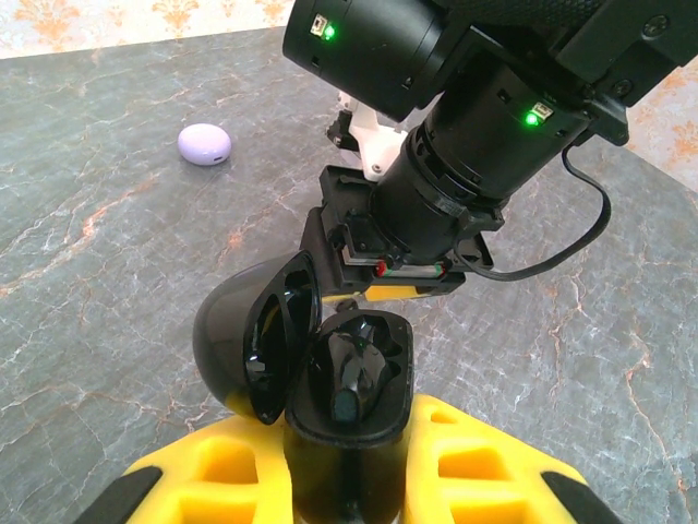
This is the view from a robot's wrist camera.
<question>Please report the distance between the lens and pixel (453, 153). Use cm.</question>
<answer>Estimated at 19.0 centimetres.</answer>
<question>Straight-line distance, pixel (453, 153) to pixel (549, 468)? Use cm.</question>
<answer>It's about 15.2 centimetres.</answer>
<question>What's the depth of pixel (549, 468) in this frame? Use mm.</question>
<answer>Pixel (549, 468) sits about 61 millimetres away.</answer>
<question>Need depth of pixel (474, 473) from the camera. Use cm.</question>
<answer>I'd estimate 6.8 centimetres.</answer>
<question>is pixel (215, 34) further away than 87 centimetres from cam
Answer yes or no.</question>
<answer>no</answer>
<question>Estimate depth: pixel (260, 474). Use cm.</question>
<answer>Roughly 6.1 centimetres from the viewpoint.</answer>
